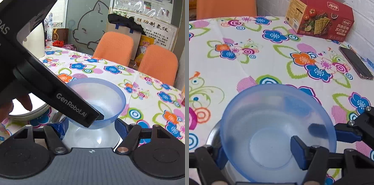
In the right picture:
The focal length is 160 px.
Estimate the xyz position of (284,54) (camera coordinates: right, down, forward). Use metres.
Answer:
(0.008, -0.098, 0.394)

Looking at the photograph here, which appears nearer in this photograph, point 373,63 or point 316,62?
point 316,62

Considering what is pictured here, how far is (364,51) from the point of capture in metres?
0.55

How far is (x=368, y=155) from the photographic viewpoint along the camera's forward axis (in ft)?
0.85

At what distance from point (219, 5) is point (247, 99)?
0.86m

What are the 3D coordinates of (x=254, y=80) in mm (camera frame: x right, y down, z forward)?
(-52, -22, 299)

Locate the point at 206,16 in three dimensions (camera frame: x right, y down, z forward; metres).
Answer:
(-0.409, -0.433, 0.732)

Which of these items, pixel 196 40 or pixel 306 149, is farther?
pixel 196 40

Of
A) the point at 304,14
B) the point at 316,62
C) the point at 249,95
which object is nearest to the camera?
the point at 249,95

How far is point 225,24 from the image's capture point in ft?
1.41

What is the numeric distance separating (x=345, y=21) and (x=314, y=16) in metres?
0.14

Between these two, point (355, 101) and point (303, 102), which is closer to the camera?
point (303, 102)

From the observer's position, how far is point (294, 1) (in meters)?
0.49

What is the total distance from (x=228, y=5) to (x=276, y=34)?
54.4cm

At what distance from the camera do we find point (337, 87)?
369mm

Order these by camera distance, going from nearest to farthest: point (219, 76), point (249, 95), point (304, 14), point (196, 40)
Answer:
point (249, 95), point (219, 76), point (196, 40), point (304, 14)

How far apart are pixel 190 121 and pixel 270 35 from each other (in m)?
0.34

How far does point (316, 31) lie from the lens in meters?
0.52

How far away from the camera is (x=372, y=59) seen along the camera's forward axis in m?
0.53

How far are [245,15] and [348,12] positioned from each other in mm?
624

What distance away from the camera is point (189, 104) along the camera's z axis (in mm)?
222

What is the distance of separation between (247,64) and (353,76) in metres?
0.30

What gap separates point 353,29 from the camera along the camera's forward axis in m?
0.56
